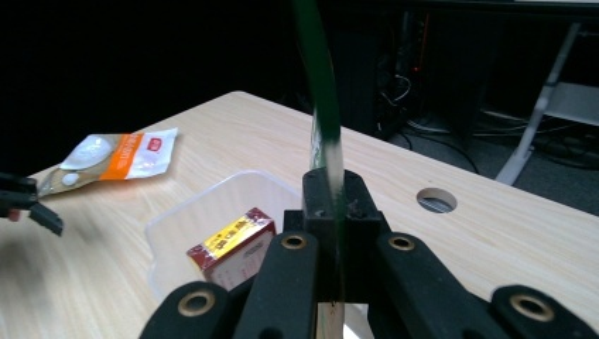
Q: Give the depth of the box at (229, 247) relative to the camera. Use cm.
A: 20.2
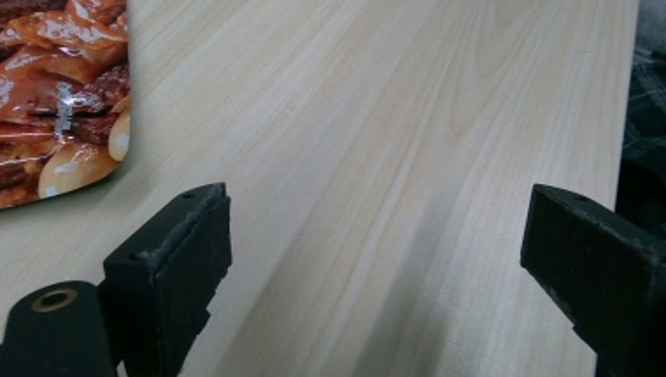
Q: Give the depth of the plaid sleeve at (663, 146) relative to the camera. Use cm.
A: 21.4
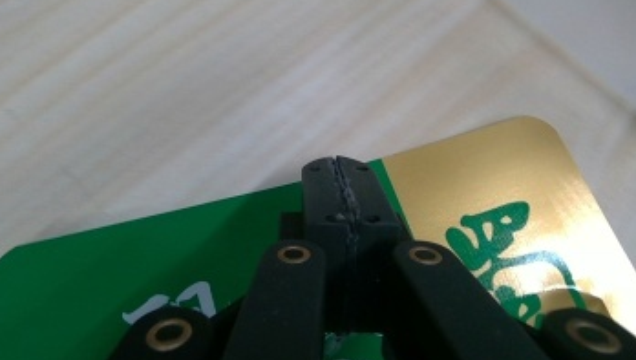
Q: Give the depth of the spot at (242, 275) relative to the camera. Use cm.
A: 10.5
